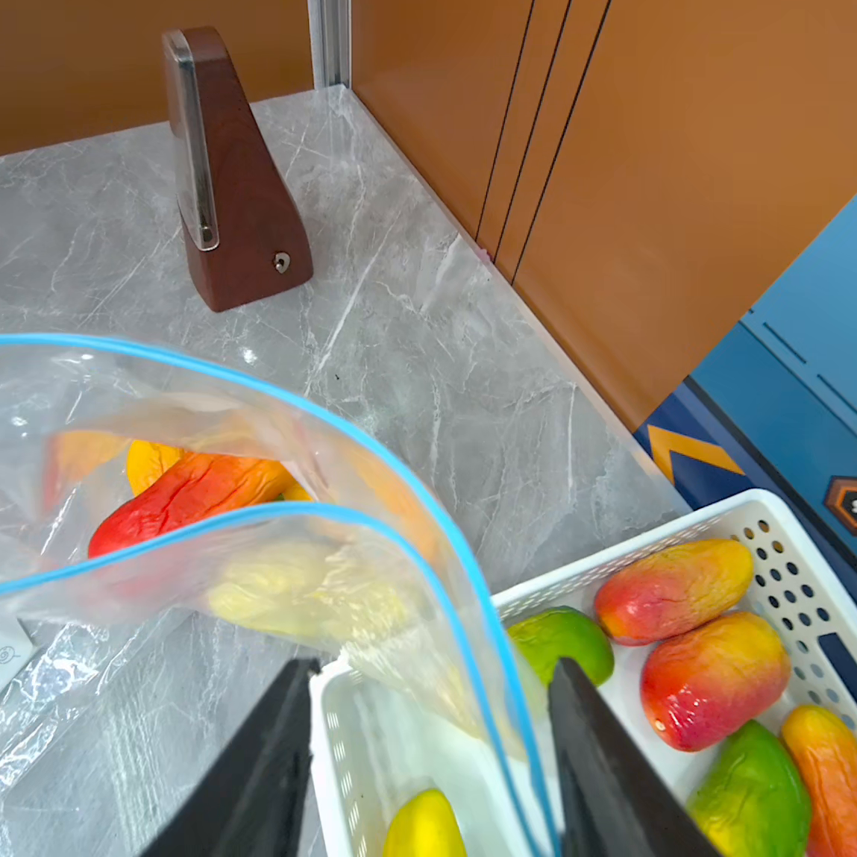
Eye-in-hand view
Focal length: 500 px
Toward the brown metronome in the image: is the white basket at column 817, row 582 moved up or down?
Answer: up
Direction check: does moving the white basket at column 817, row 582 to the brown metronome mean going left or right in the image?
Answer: left
